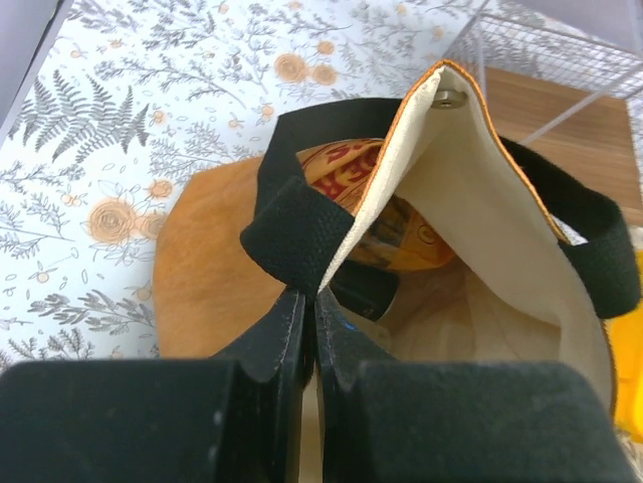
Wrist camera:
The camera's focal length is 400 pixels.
What's the distance to the spot at (607,101) from the camera position? Use cm. Answer in a sentence.
The depth is 55.4 centimeters.

Is the distance from the camera to the spot at (394,75) smaller than the distance from the camera to the spot at (80,263)?
no

Now find how far the spot at (268,37) is from the spot at (607,101). Use cm. Answer in a sentence.
My estimate is 48.2 centimeters.

Distance of the spot at (98,312) from the lens? Use cm. Tell me briefly.
35.9 centimeters or so.

What is the depth value of the spot at (268,37)? Use cm. Tell me briefly.
Maybe 46.7 centimeters.

